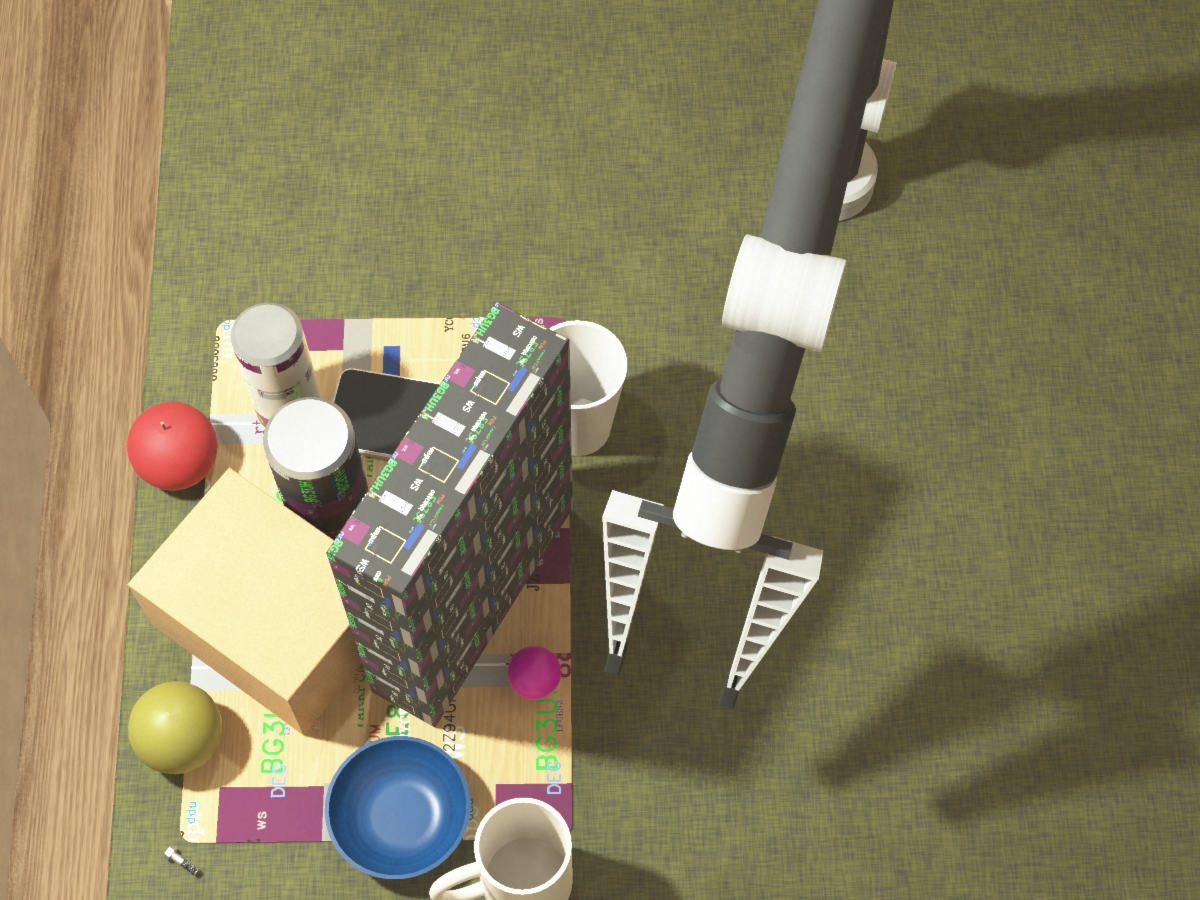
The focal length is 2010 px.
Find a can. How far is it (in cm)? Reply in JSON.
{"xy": [316, 462], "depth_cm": 144.8}
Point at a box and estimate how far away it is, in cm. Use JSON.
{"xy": [253, 600], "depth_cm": 144.0}
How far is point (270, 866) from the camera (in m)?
1.452
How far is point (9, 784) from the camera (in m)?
2.399
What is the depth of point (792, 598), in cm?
127.4
